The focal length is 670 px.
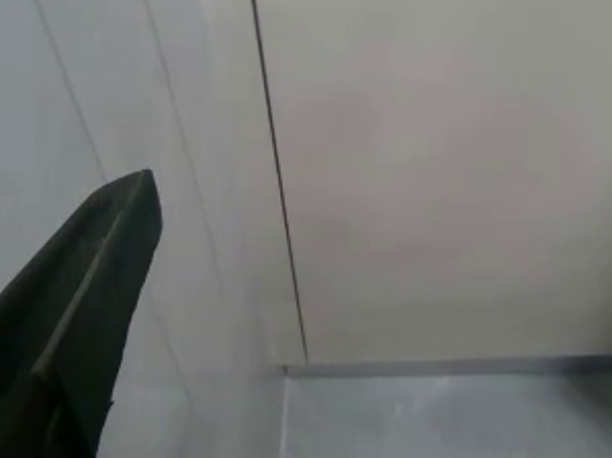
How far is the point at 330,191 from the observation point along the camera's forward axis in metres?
0.64

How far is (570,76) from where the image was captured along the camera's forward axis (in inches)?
21.30

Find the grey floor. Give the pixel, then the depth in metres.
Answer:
(486, 456), 0.744 metres

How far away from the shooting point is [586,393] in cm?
78.4

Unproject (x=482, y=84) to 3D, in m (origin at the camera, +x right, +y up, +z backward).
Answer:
(0.150, 0.123, -0.552)

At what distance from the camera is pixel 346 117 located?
584mm

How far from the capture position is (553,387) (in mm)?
791

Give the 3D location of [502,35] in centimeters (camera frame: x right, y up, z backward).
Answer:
(15.9, 15.5, -52.0)

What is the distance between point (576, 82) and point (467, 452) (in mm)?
435

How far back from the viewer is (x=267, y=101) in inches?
22.81

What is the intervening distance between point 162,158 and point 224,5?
0.19 metres

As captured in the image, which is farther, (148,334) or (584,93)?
(584,93)

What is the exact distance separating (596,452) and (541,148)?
0.38 meters

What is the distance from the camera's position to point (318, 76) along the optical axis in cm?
55.9

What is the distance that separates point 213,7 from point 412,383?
1.647 ft

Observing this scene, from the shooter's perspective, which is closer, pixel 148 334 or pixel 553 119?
pixel 148 334

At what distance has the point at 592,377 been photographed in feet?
2.61
